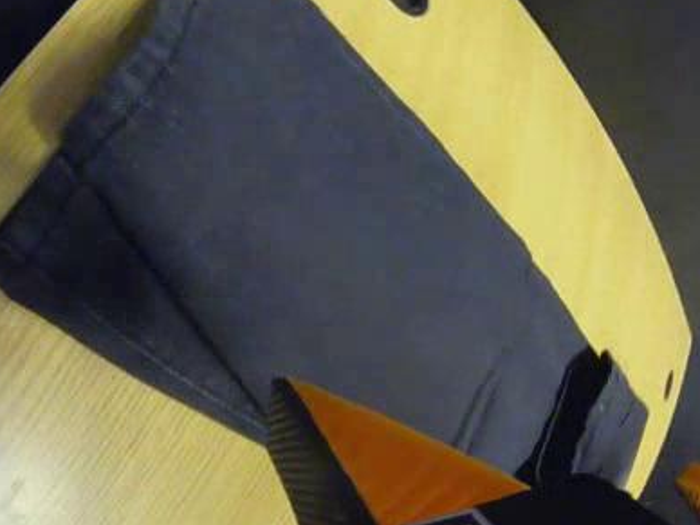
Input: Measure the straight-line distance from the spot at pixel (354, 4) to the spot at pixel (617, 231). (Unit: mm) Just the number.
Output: 450
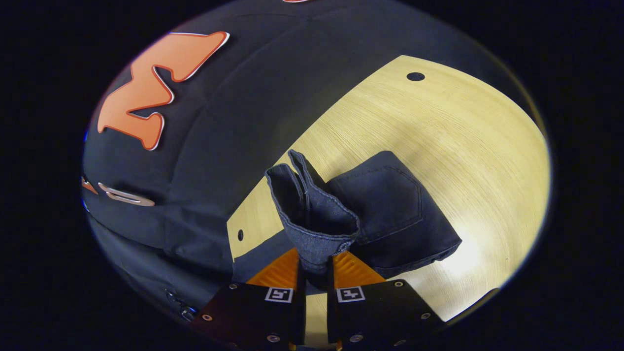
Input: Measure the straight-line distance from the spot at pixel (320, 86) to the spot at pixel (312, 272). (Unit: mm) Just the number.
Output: 446
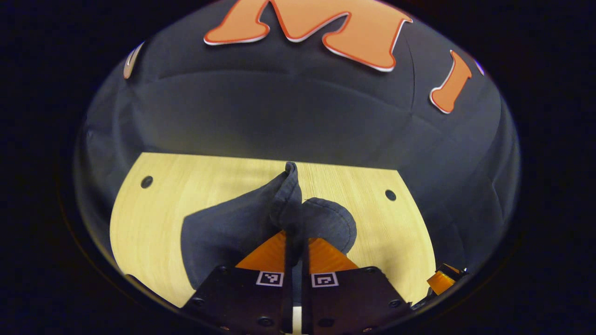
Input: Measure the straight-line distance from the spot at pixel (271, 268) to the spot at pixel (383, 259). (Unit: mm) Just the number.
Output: 387
